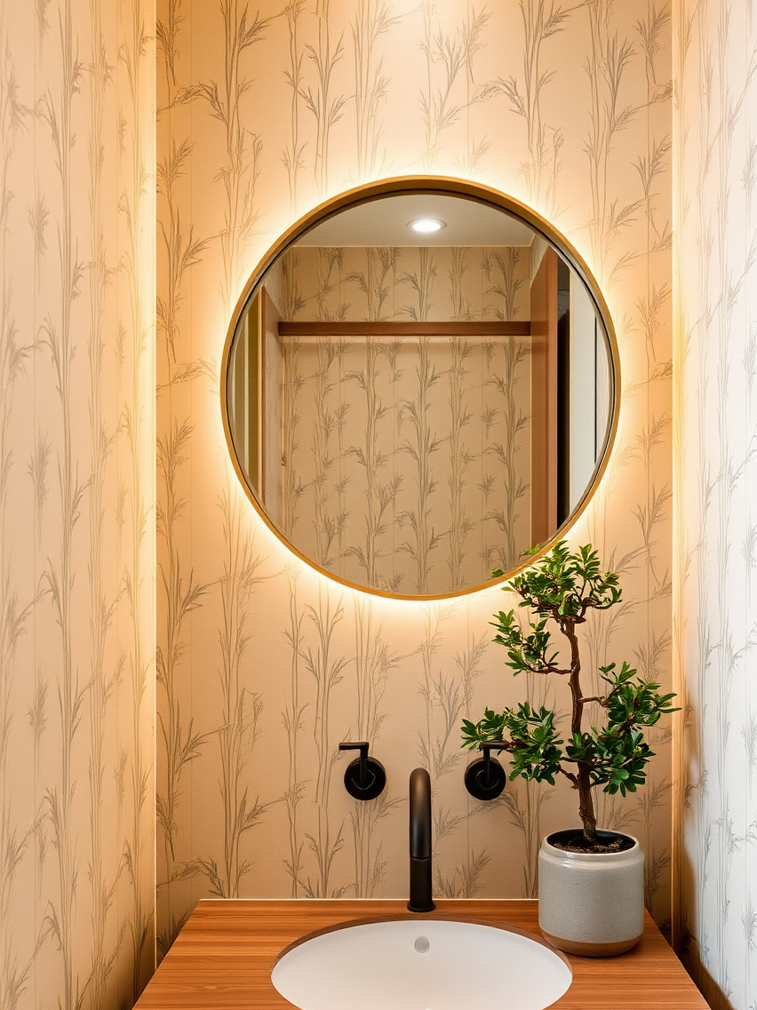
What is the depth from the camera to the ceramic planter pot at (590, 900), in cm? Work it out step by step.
Edges: (597, 830), (597, 956)
Actual size across the view ≈ 18.3 cm
Apparent size = 956 - 830 = 126 px
Focal length ≈ 940 px
Depth = focal length × actual size / apparent size = 940 × 18.3 / 126 = 136.5 cm
